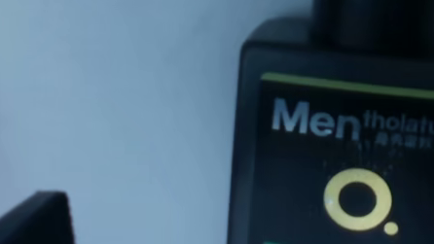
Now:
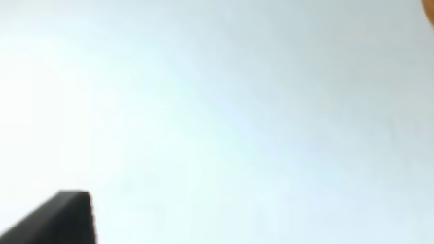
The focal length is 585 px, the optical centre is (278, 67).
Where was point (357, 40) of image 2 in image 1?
out of view
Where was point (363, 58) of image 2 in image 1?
out of view
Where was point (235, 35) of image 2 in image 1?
out of view
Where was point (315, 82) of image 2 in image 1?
out of view
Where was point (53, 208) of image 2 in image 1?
on the gripper
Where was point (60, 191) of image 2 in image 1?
on the gripper
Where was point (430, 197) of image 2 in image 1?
out of view
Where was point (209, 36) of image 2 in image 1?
out of view
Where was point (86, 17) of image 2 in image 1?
out of view
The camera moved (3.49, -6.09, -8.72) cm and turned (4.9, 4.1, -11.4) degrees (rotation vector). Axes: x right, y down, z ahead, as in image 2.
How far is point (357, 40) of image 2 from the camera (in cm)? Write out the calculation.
Match in image 1: out of view, so can't triangulate
Depth: about 25.7 cm
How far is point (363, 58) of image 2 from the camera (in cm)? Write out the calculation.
Match in image 1: out of view, so can't triangulate
Depth: about 25.9 cm
